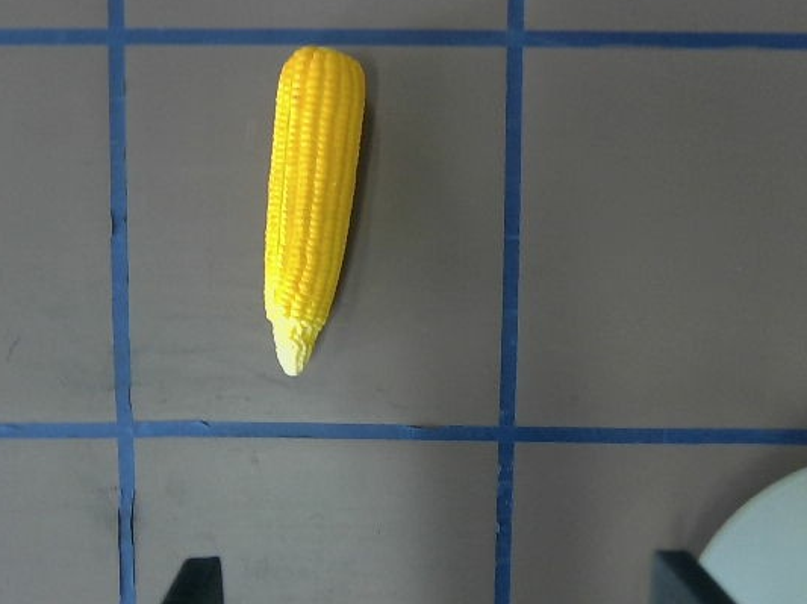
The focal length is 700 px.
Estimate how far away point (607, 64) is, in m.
0.419
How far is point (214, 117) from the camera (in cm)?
42.9
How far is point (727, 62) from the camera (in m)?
0.417
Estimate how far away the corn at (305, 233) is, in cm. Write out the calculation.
Real size ≈ 18.6 cm
Edges: (290, 374), (325, 49)
Size in the image = √((325 - 290)² + (374 - 49)²) = 327 px
Distance from the camera = focal length × real size / size in the image = 700 × 18.6 / 327 = 39.8 cm
